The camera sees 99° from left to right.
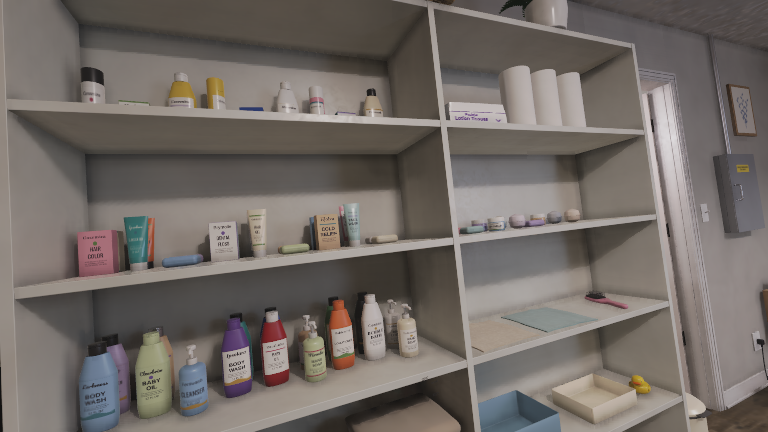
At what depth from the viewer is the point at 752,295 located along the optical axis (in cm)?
226.1

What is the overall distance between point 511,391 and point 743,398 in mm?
1977

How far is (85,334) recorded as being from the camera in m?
0.849

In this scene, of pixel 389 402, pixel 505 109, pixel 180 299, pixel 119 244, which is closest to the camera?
pixel 119 244

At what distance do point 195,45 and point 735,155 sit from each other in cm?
317.8

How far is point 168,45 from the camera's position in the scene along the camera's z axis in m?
1.026

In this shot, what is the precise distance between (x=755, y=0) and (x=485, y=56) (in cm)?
201.1

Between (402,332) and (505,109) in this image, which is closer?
(402,332)

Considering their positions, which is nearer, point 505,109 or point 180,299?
point 180,299

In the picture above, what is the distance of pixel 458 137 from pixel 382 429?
95.5 centimetres

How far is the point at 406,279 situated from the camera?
1.264 metres

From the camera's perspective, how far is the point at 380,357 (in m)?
1.036

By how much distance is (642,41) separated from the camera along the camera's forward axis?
6.661ft

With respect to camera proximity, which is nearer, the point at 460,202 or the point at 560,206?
the point at 460,202

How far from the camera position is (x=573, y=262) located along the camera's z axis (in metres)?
1.613

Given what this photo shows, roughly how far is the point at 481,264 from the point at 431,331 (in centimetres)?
41.3

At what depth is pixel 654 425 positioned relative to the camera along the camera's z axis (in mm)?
1431

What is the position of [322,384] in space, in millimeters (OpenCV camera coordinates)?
(-168, 459, 894)

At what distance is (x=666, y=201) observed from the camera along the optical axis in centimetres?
215.5

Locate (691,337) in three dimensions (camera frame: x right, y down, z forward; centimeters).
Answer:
(194.6, 76.9, 207.6)

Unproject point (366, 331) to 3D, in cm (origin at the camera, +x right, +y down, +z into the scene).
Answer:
(-5.5, 36.2, 102.8)

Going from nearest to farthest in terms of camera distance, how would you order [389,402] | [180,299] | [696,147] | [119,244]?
[119,244] → [180,299] → [389,402] → [696,147]

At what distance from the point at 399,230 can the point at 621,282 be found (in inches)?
43.14
